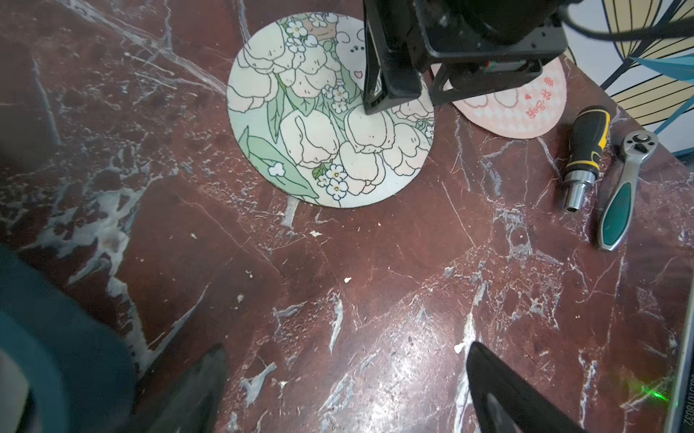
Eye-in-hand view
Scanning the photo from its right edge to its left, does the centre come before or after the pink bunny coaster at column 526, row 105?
after
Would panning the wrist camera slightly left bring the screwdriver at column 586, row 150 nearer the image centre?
no
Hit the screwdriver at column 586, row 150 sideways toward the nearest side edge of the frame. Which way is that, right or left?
right
